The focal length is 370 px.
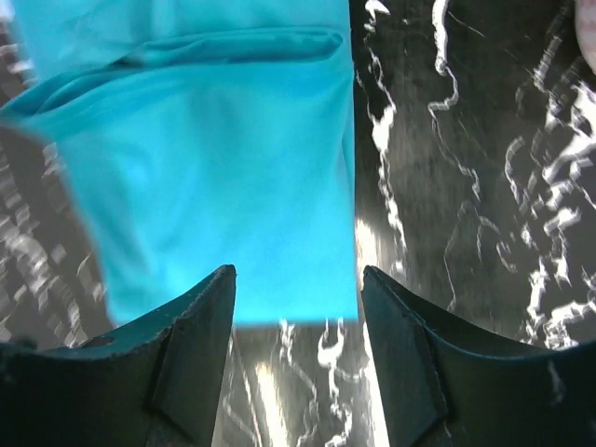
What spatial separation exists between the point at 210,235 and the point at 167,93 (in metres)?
0.09

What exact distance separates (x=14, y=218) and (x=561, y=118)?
39.2 cm

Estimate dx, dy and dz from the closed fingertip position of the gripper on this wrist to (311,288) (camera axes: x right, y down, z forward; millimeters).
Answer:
(9, 23, 104)

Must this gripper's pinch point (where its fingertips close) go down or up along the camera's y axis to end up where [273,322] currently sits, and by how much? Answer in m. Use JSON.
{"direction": "down", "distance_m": 0.058}

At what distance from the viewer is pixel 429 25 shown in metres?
0.21

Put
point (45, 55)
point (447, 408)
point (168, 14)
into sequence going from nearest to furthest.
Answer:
point (447, 408) < point (168, 14) < point (45, 55)

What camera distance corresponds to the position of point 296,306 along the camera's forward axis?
0.26 metres

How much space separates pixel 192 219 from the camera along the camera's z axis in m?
0.24

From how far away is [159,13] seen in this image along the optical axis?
0.20 meters

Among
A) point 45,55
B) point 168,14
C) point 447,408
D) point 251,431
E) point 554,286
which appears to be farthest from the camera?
point 251,431

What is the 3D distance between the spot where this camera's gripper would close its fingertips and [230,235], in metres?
0.10

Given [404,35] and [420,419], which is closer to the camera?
[420,419]

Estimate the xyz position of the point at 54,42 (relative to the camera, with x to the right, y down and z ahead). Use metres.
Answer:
(-0.151, -0.113, 0.220)

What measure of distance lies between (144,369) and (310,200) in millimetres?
177

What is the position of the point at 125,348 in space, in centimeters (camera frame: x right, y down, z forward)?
(-3.4, 2.3, 6.9)

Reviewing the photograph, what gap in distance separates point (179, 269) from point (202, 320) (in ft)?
0.55

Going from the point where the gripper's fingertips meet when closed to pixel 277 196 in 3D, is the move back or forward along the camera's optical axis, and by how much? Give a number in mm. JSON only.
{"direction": "forward", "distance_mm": 85}

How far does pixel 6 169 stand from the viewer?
0.27 meters

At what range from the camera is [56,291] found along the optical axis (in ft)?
1.00

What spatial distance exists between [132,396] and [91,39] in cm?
23.1

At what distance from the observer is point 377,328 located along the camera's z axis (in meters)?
0.12

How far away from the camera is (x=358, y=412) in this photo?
32.3 cm

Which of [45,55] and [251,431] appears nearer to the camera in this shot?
[45,55]

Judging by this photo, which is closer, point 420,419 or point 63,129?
point 420,419

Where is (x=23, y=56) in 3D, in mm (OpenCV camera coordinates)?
(-178, -110, 232)

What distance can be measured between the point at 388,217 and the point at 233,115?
4.86 inches

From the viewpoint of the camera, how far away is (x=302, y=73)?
0.21 m
